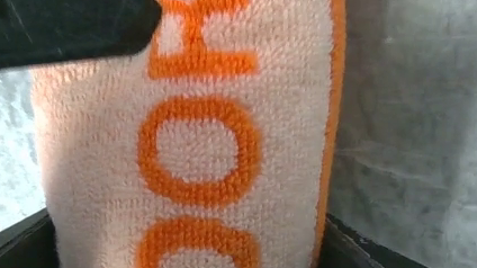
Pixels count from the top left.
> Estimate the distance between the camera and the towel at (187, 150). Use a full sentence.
The towel appears at a camera distance of 93 millimetres.
